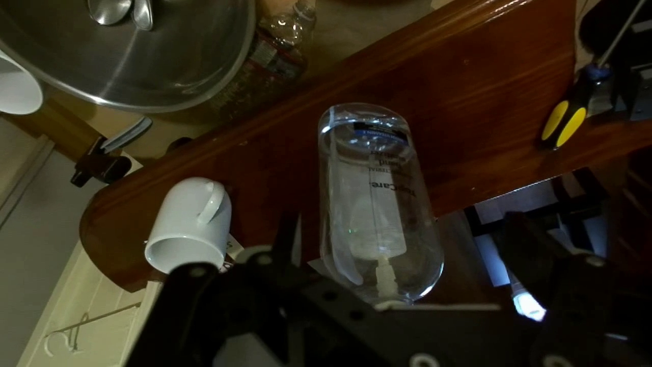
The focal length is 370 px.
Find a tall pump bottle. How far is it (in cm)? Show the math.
Position in the image: (377, 193)
Endpoints: (319, 202), (430, 207)
Span in pixels = sqrt((430 - 319)^2 + (207 - 202)^2) = 111 px
Real span ≈ 9.2 cm
Depth = focal length * real span / span in pixels = 370 * 9.2 / 111 = 30.7 cm
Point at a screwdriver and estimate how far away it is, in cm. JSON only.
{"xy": [565, 122], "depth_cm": 38.1}
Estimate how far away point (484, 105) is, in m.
0.393
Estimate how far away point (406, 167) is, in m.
0.322
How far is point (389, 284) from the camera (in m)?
0.249
